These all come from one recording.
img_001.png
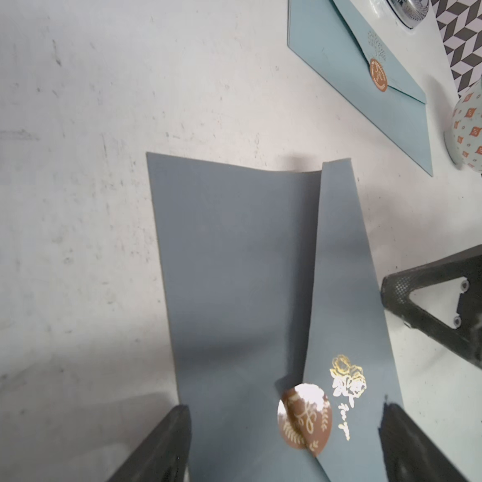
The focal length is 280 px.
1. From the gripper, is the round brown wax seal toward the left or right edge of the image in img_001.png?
Right.
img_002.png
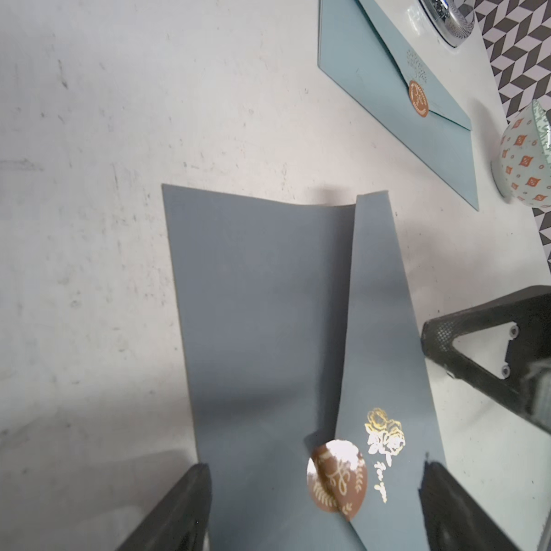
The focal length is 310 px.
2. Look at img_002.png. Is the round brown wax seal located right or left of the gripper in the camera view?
Right.
